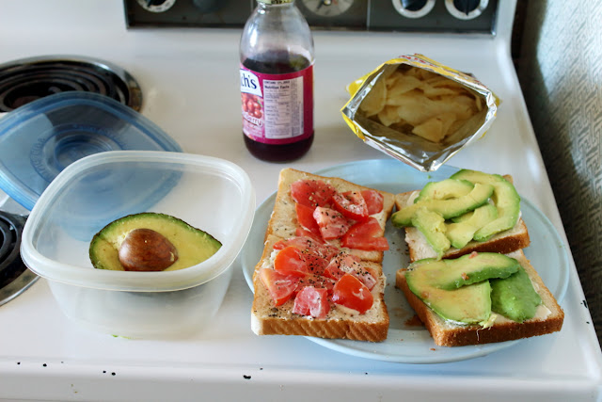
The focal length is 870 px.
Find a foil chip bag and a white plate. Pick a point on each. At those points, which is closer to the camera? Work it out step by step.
Foil chip bag: at (419, 111), depth ~ 82.6 cm
White plate: at (396, 258), depth ~ 71.3 cm
Comparison: 71.3 < 82.6
Closer: white plate
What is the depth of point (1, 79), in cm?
89.2
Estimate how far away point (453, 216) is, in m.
0.711
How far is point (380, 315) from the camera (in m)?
0.633
